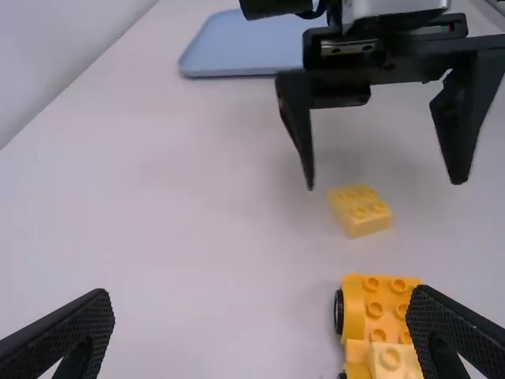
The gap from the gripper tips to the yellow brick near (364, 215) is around 16.1cm.
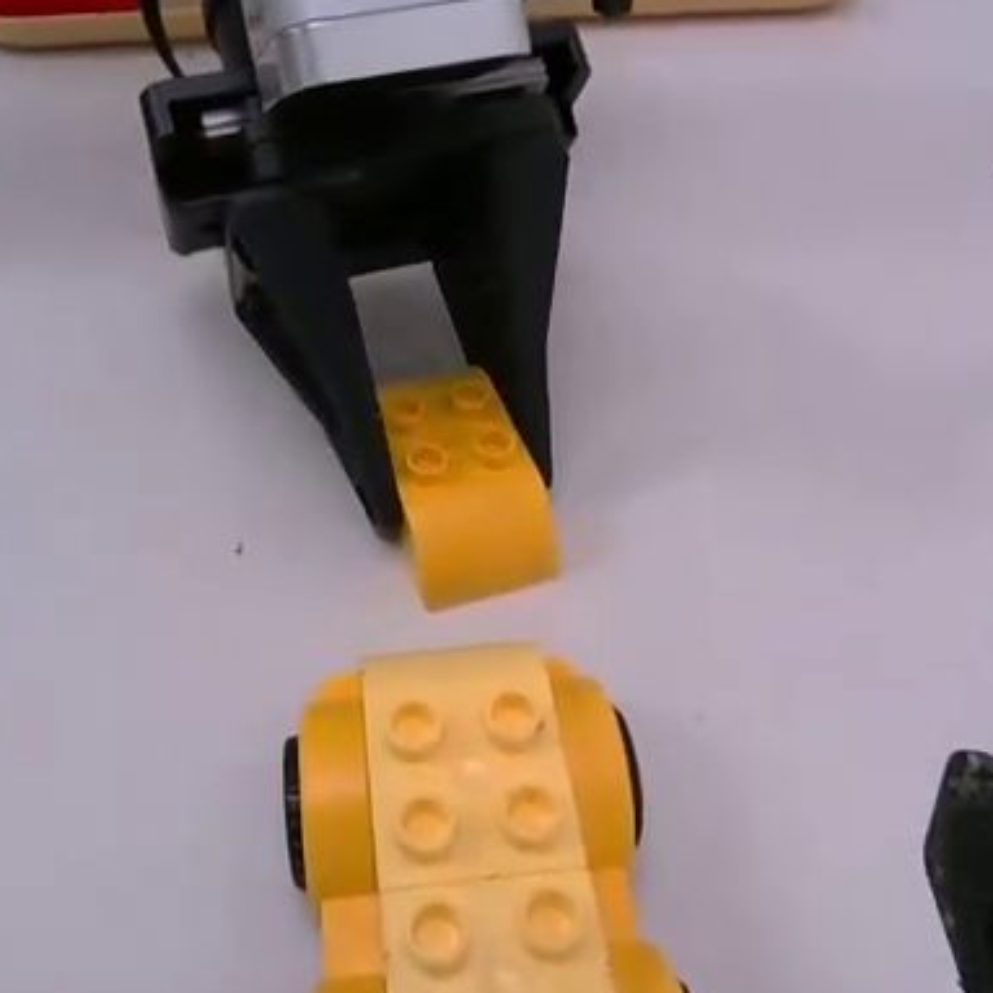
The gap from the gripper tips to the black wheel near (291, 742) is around 9.2cm.
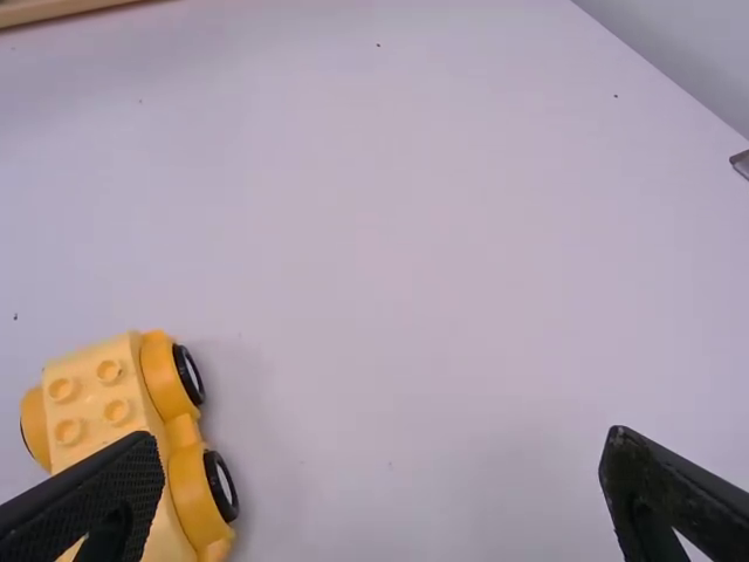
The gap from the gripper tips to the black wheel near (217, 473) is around 9.5cm.
